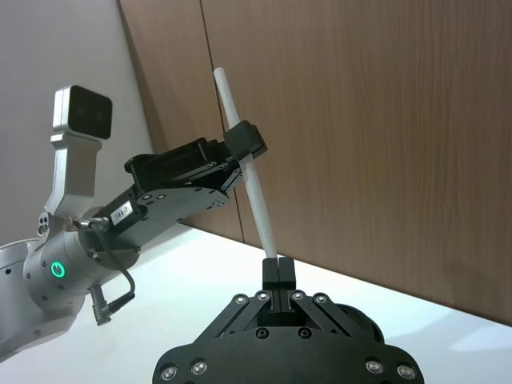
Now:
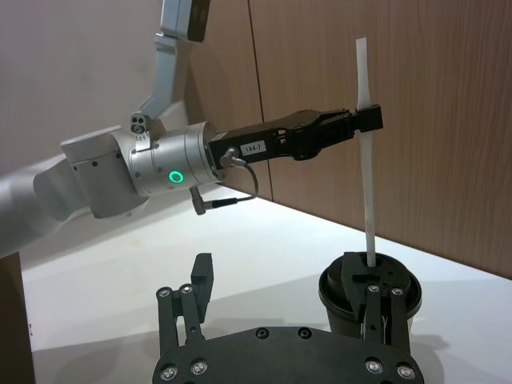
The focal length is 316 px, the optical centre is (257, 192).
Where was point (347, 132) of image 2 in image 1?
moved
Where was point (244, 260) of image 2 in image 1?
[216, 307]
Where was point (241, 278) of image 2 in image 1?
hidden
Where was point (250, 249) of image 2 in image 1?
[222, 295]
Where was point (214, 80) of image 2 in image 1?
[181, 124]
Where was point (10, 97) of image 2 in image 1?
out of view
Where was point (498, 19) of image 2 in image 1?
[429, 84]
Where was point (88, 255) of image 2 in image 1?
hidden
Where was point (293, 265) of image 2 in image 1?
hidden
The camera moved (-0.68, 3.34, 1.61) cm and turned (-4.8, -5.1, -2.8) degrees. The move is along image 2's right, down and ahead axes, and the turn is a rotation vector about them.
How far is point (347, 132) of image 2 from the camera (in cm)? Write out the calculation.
Match in image 1: it moved, so can't triangulate
Estimated depth: about 24.8 cm
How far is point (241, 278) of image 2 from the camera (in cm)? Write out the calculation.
Match in image 1: hidden, so can't triangulate
Estimated depth: about 49.2 cm
